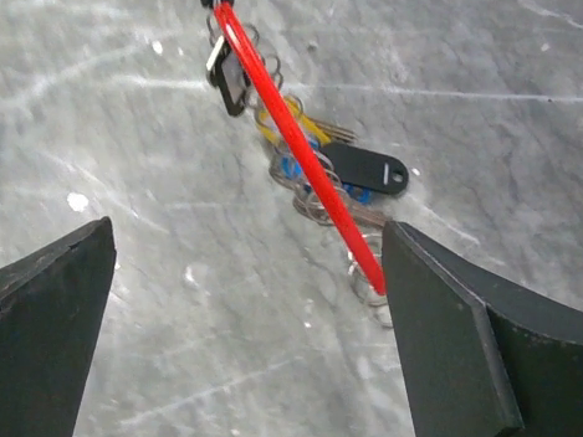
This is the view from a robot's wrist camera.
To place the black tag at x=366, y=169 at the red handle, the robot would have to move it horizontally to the left in the image.
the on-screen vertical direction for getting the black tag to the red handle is up
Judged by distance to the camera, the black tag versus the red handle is farther.
